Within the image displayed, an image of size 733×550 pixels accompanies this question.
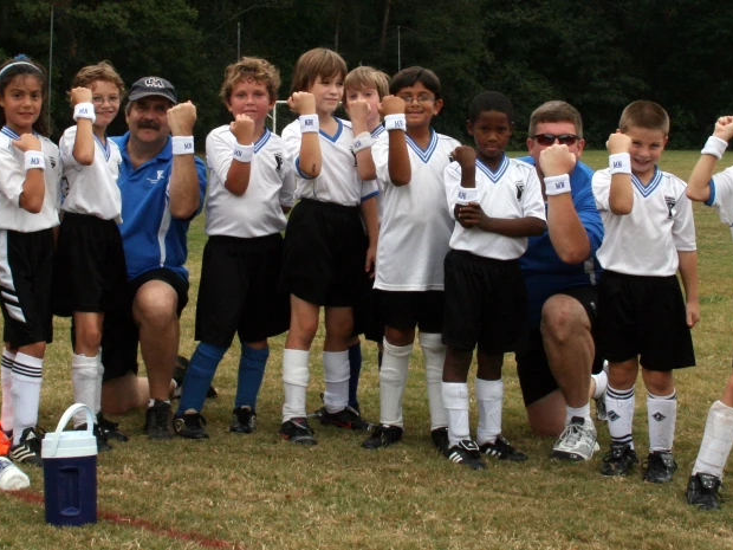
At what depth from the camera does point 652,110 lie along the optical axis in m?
5.27

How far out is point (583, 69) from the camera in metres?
55.7

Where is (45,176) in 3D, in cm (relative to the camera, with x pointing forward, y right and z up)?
(538, -152, 47)

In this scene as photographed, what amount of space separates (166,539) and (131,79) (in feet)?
147

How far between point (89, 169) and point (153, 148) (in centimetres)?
58

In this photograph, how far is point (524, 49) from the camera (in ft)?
184

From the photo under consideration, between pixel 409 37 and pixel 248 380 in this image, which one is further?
pixel 409 37

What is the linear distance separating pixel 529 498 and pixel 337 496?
2.65 ft

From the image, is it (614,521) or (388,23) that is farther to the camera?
(388,23)

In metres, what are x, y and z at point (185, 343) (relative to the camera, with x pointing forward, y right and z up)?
(8.54, -1.37, -0.52)

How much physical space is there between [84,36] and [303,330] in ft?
136

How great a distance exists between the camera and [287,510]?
14.6 ft

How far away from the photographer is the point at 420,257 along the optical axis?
5.51 meters

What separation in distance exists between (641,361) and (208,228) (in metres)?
2.30

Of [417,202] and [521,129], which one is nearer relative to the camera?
[417,202]

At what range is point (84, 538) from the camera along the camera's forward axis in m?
3.99

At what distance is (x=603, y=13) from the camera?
5814cm

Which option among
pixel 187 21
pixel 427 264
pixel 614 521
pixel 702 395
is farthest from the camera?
pixel 187 21

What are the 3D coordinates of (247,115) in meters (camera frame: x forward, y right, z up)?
(5.88, -0.62, 0.83)

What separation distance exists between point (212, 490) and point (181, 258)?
170cm

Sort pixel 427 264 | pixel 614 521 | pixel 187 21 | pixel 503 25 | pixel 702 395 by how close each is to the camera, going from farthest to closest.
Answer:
pixel 503 25 > pixel 187 21 > pixel 702 395 > pixel 427 264 > pixel 614 521

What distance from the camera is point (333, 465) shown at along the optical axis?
5.20 meters

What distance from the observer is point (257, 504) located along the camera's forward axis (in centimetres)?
451
